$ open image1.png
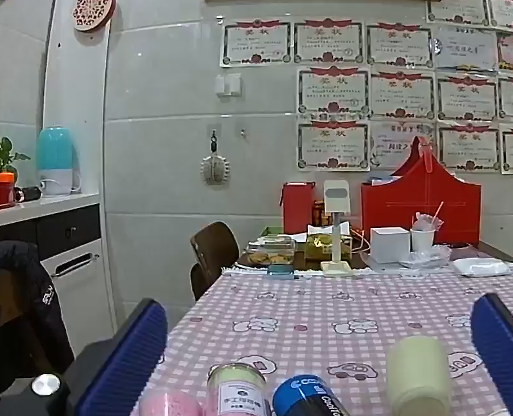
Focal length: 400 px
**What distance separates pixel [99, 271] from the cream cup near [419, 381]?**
Roughly 1.51 metres in a straight line.

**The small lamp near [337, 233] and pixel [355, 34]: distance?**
Around 0.87 metres.

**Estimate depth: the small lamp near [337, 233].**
1.00 metres or so.

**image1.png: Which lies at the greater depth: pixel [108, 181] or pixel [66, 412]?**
Pixel [108, 181] is the farther one.

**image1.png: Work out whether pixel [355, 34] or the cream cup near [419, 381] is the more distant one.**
The more distant is pixel [355, 34].

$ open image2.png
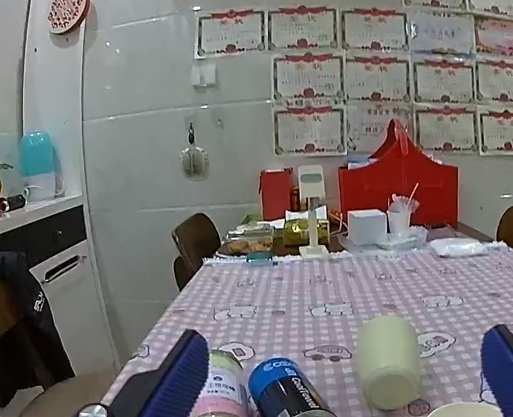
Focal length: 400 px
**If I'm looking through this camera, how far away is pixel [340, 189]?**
It's 1.35 metres away.

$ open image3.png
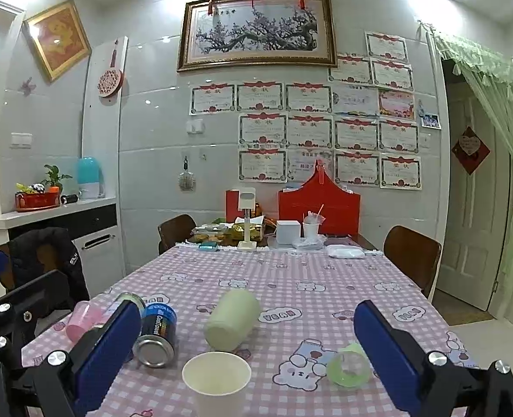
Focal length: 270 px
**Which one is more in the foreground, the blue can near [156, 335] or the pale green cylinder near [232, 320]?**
I'd say the blue can.

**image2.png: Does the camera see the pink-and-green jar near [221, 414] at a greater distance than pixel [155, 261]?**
No.

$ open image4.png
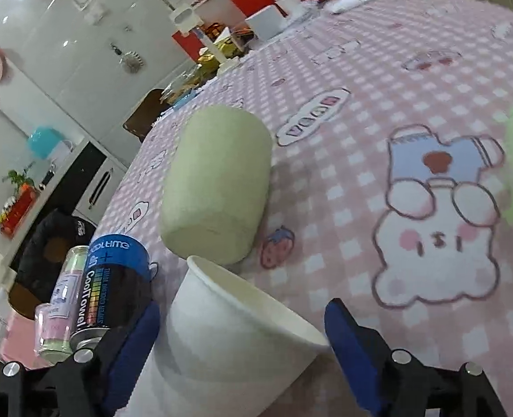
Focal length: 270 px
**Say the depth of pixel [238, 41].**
Looks like 0.76 metres.

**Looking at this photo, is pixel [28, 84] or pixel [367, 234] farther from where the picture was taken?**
It's pixel [28, 84].

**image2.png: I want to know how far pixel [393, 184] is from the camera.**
It's roughly 1.28 metres from the lens.

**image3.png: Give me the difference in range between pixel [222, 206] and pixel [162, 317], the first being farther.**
Roughly 1.18 metres.

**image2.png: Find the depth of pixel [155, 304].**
The camera is 1.68 metres from pixel [155, 304].

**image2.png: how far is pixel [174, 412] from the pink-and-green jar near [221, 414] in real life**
Just about 0.27 metres.

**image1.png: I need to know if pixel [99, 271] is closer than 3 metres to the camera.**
Yes.

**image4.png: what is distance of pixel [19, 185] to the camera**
I'd say 1.07 metres.

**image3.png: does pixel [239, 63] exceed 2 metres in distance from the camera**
No.

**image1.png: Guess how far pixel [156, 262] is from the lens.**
Around 1.65 metres.

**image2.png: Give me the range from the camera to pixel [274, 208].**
It's about 1.38 metres away.

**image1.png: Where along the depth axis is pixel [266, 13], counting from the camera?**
The depth is 1.46 metres.

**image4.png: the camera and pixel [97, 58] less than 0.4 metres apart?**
No.

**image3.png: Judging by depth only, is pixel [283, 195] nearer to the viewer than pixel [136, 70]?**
Yes.

